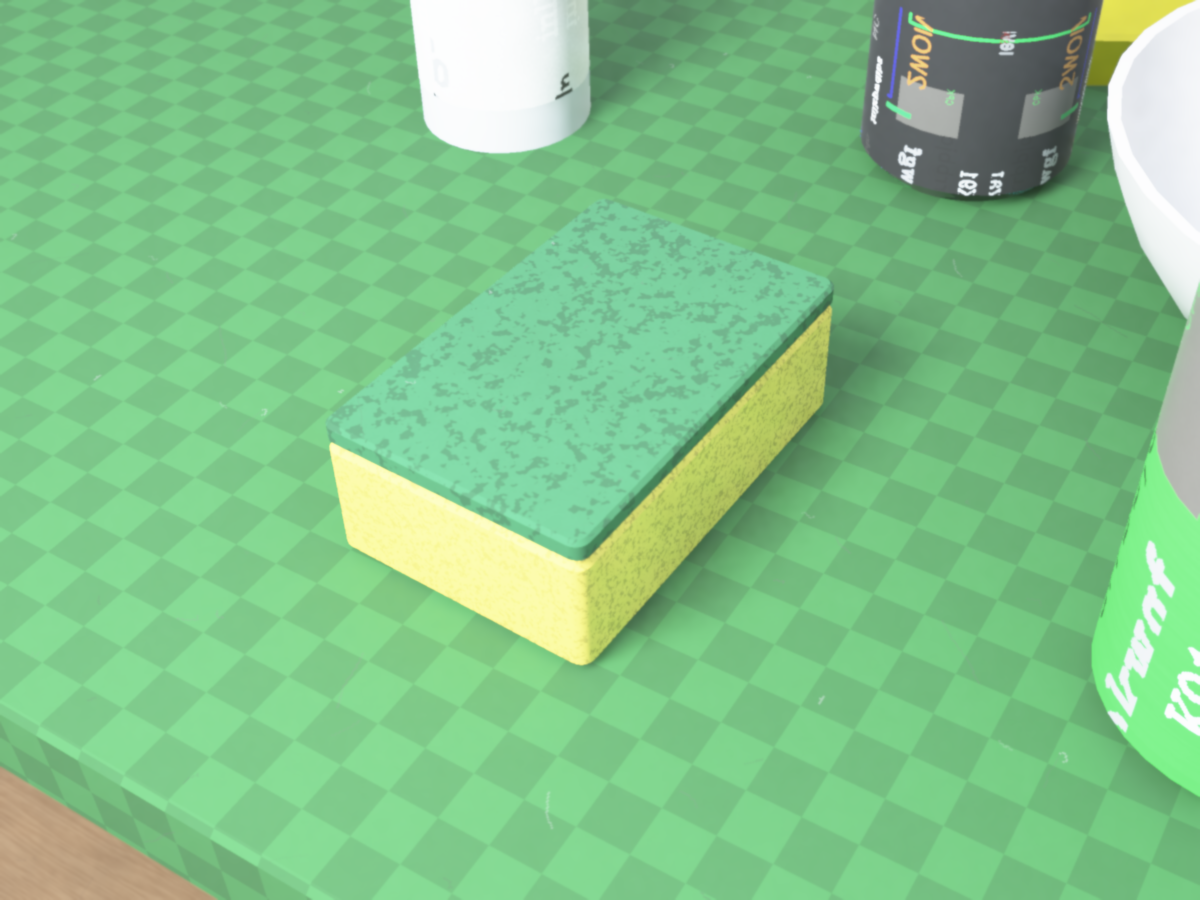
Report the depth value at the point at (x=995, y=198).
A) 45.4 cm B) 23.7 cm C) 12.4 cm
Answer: A
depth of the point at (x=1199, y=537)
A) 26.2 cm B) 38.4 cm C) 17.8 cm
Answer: A
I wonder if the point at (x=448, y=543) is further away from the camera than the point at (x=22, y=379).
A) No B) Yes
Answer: A
